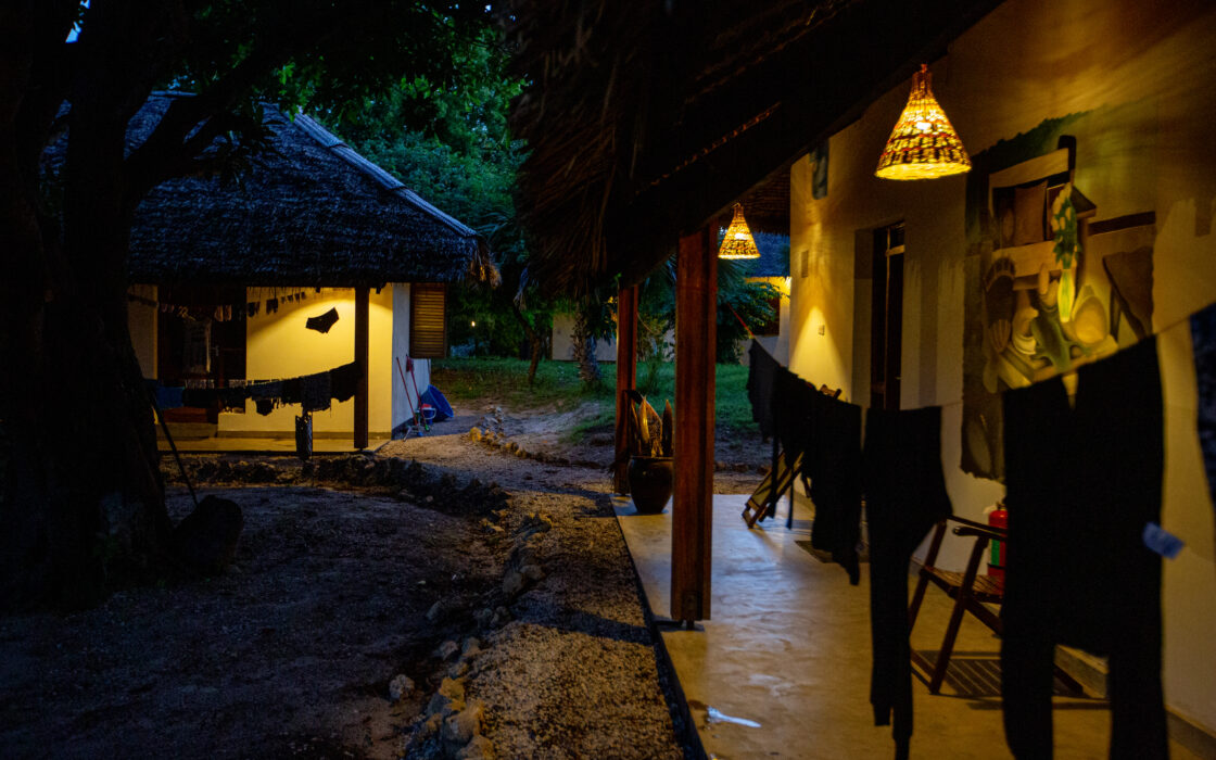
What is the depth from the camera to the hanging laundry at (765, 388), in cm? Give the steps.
Edge pixels: (765, 349), (761, 433)
Real span across the line of sight ≈ 34.2 cm
Span in the image = sqrt((765 - 761)^2 + (433 - 349)^2) = 84 px
Focal length ≈ 820 px
Depth = focal length * real span / span in the image = 820 * 34.2 / 84 = 333.9 cm
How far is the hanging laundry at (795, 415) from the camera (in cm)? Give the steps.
Edge pixels: (801, 378), (787, 462)
Real span across the line of sight ≈ 29.7 cm
Span in the image = sqrt((801 - 787)^2 + (462 - 378)^2) = 85 px
Depth = focal length * real span / span in the image = 820 * 29.7 / 85 = 286.5 cm
